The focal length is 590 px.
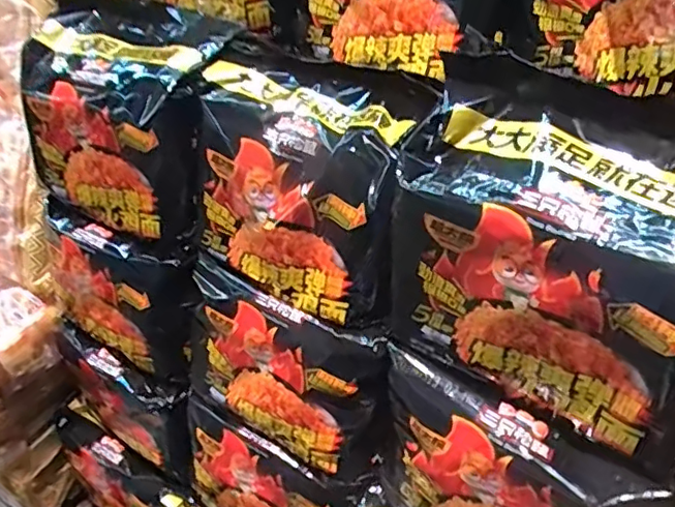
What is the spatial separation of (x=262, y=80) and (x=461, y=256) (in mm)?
229

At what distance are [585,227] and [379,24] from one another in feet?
0.93

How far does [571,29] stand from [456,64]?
0.352 feet

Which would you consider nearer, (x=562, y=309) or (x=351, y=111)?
(x=562, y=309)

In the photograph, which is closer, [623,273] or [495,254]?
[623,273]

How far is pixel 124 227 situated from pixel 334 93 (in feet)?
0.80

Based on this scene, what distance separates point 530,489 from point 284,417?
208mm

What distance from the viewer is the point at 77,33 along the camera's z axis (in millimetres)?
584

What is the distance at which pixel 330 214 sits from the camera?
1.411 ft

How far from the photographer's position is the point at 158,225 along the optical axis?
53.9cm

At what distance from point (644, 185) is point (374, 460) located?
31.2 cm

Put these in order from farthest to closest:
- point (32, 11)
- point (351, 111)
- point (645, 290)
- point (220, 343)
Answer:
point (32, 11), point (220, 343), point (351, 111), point (645, 290)

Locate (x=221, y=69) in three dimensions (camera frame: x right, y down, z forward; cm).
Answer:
(-9.3, -14.8, 47.8)

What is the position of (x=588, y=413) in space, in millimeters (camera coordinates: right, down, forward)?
(146, 93, 346)

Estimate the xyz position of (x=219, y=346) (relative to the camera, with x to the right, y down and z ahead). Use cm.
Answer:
(-10.4, 8.1, 52.3)

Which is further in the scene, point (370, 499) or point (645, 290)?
point (370, 499)

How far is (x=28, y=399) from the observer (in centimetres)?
70.2

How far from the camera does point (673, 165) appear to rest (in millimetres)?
309

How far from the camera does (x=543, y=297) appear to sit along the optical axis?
321 mm

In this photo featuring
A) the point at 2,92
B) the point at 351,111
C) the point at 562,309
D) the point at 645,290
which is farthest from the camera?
the point at 2,92

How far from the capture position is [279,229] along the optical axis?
448 mm

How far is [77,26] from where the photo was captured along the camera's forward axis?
1.900 ft

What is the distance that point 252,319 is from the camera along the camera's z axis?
0.48 m
